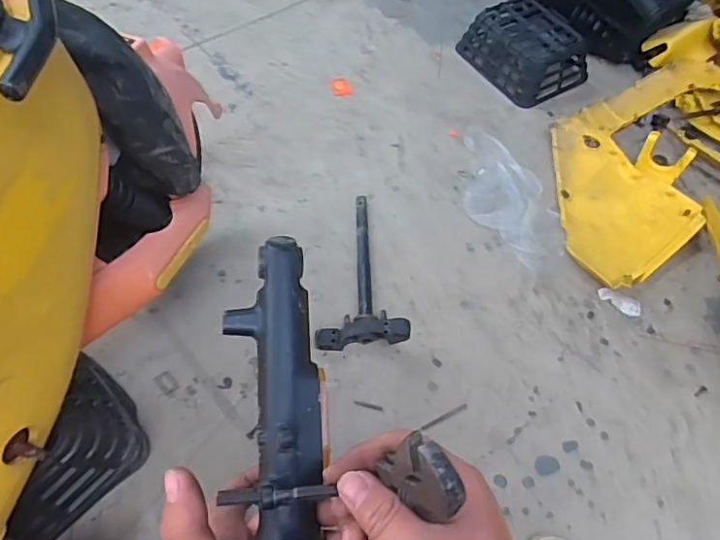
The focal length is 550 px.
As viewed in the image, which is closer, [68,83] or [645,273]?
[68,83]

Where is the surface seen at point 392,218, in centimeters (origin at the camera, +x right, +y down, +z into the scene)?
(7.3, -11.3, 120.6)

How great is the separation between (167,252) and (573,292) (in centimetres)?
78.4

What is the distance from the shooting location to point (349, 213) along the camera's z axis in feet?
3.95

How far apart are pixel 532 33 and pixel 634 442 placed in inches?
41.60

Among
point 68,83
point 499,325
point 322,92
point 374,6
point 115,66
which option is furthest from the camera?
point 374,6

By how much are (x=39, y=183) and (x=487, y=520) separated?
1.564 ft

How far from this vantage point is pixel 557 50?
4.925ft

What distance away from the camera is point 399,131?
4.420 ft

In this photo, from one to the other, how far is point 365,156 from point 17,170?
2.945ft

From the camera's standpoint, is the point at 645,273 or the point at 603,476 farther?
the point at 645,273

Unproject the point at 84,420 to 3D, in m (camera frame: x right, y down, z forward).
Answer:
(-0.364, 0.199, 0.748)

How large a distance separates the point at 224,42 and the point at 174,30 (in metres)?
0.15

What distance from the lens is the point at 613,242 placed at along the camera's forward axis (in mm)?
1190

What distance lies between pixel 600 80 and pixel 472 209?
67.8 centimetres

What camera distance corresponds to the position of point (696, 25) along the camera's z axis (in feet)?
4.90

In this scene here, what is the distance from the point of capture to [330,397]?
995 mm

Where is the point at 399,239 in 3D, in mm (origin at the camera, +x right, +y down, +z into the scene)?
(88, -65, 1180)

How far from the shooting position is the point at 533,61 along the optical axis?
55.18 inches

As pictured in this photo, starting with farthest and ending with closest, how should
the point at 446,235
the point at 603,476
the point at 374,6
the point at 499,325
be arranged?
the point at 374,6 > the point at 446,235 > the point at 499,325 > the point at 603,476

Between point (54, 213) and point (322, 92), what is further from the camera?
point (322, 92)

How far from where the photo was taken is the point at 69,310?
0.64m

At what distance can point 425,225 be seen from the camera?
3.946 ft
